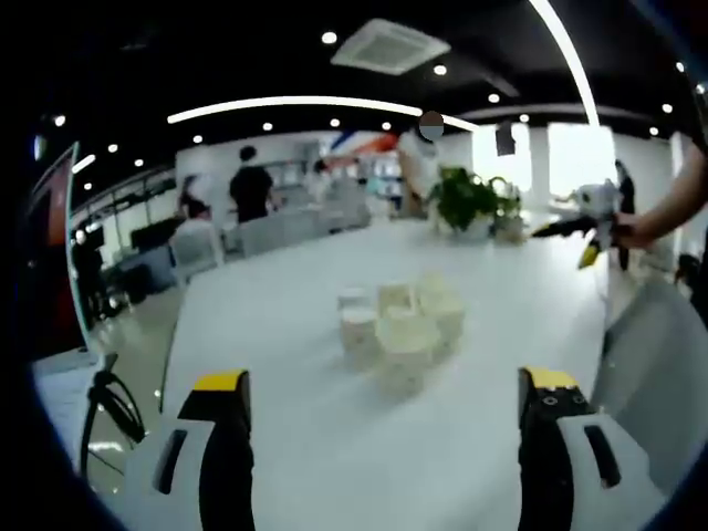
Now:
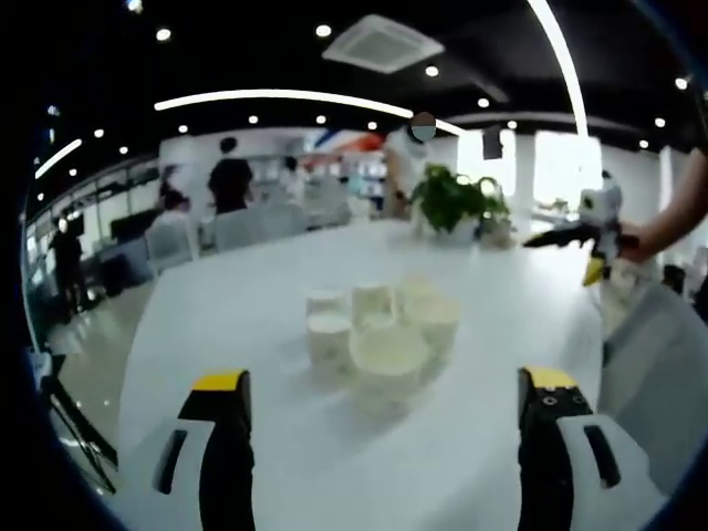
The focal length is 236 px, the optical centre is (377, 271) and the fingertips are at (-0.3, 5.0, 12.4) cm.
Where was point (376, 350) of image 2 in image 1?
[397, 335]
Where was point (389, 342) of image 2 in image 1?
[408, 329]
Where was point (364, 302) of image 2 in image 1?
[387, 298]
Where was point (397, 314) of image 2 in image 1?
[415, 306]
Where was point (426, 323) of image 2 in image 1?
[439, 312]
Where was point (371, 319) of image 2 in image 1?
[393, 310]
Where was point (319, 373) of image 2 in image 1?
[348, 358]
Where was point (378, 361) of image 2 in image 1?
[399, 344]
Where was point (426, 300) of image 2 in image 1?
[442, 295]
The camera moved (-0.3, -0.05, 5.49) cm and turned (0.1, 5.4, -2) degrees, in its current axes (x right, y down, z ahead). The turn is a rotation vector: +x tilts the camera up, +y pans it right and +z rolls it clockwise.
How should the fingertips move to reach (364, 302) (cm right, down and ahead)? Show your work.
In image 1: (387, 298)
Lens distortion: small
Corrected for the turn = (387, 298) rotated by (-0.1, -5.4, 2) degrees = (364, 298)
Disparity in y = 298 − 302 = -4 px, too small to triangulate
Estimated depth ≈ 35.0 cm
Right of the camera = (x − centre x) × depth ÷ focal length = (364 − 377) × 35.0 ÷ 236 = -1.9 cm
Down from the camera = (y − centre y) × depth ÷ focal length = (302 − 271) × 35.0 ÷ 236 = 4.6 cm
From the fingertips = (right, down, depth) − fingertips = (-1.9, 4.6, 35.0) − (-0.3, 5.0, 12.4) = (-1.6, -0.4, 22.6) cm
If I closed now, would that point be between the fingertips? no
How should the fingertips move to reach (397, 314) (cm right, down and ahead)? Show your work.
In image 1: (415, 306)
Lens distortion: small
Corrected for the turn = (415, 306) rotated by (-0.1, -5.4, 2) degrees = (391, 307)
Disparity in y = 307 − 314 = -7 px, too small to triangulate
Estimated depth ≈ 35.6 cm
Right of the camera = (x − centre x) × depth ÷ focal length = (397 − 377) × 35.6 ÷ 236 = 3.0 cm
Down from the camera = (y − centre y) × depth ÷ focal length = (314 − 271) × 35.6 ÷ 236 = 6.5 cm
From the fingertips = (right, down, depth) − fingertips = (3.0, 6.5, 35.6) − (-0.3, 5.0, 12.4) = (3.3, 1.5, 23.2) cm
If I closed now, would that point be between the fingertips? no
